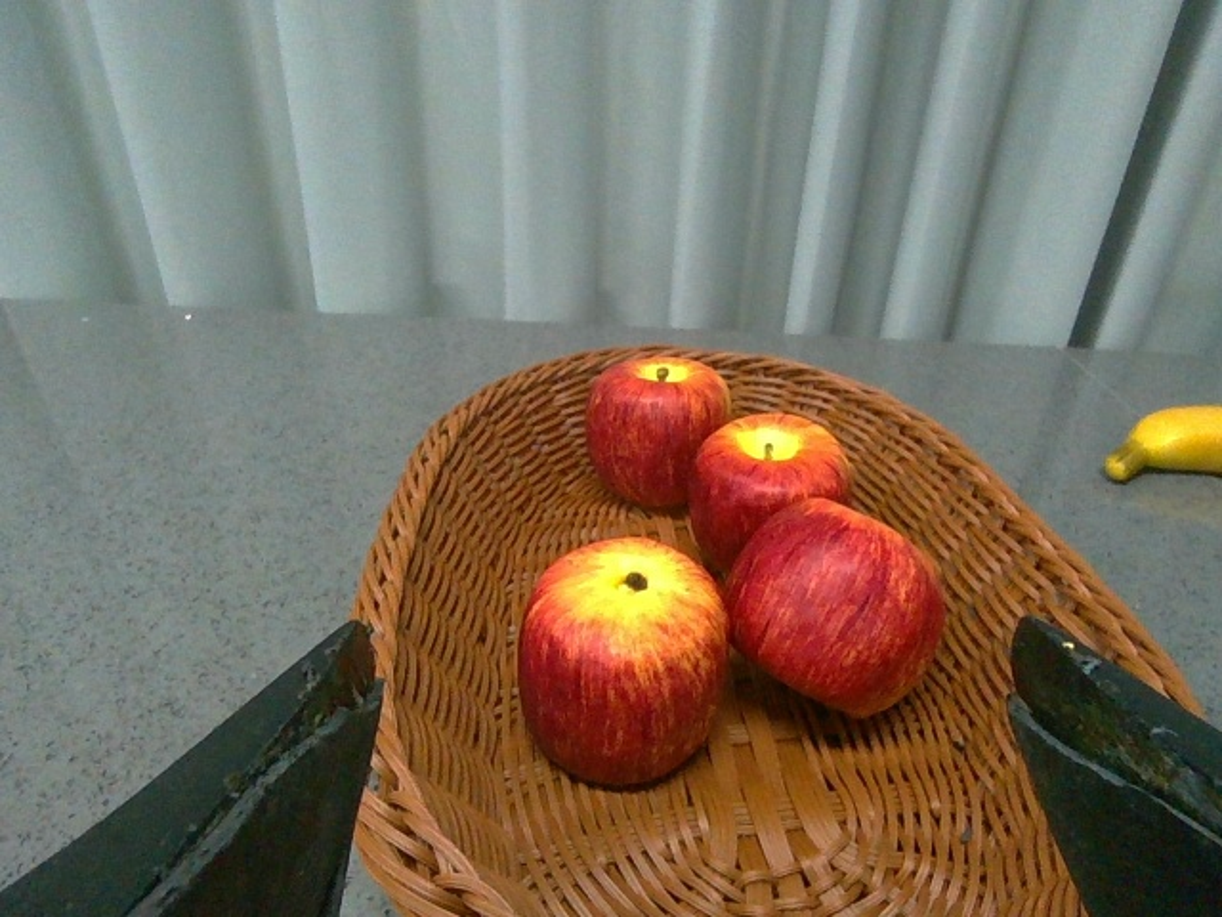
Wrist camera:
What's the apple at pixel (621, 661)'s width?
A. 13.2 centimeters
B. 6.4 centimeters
B
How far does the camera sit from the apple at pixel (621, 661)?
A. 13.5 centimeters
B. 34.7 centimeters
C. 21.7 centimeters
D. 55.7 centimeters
C
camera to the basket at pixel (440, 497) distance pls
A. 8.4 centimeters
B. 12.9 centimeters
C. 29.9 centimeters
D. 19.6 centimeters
C
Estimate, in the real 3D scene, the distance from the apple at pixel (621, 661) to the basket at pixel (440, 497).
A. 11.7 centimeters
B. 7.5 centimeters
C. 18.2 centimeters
A
